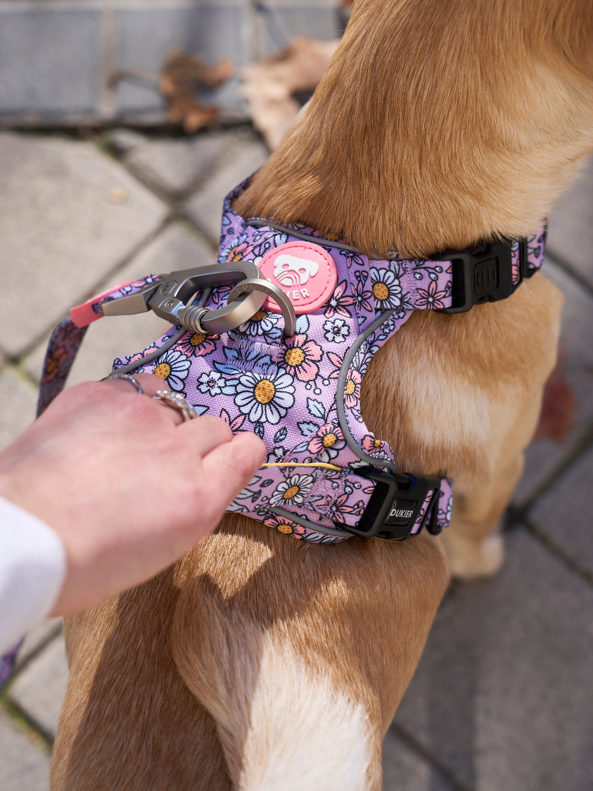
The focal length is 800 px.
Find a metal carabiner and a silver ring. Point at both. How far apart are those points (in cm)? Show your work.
Metal carabiner: pixel (185, 289), depth: about 44.9 cm
Silver ring: pixel (269, 293), depth: about 41.8 cm
Difference in the image plane: about 4.9 cm
Depth difference = 44.9 - 41.8 = 3.1 cm
Total distance = sqrt(difference in the image plane^2 + depth difference^2) = sqrt(4.9^2 + 3.1^2) = 5.8 cm
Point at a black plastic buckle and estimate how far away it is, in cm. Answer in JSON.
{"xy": [397, 506], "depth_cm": 45.1}
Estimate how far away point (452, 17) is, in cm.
40.2
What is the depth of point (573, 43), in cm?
40.5
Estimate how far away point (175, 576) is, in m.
0.452
